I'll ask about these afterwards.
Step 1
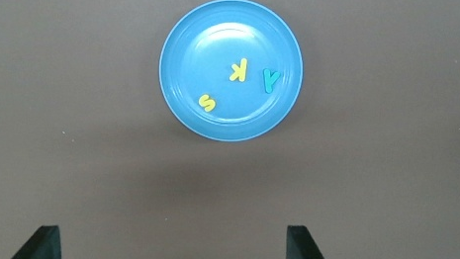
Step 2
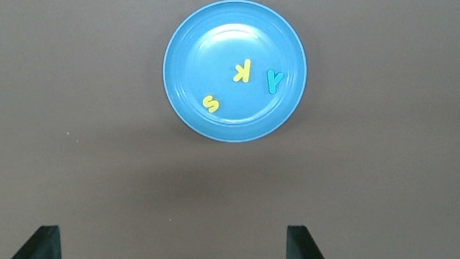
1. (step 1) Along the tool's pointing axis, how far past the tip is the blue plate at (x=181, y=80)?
38.5 centimeters
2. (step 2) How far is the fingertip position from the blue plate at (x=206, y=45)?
39.8 centimeters
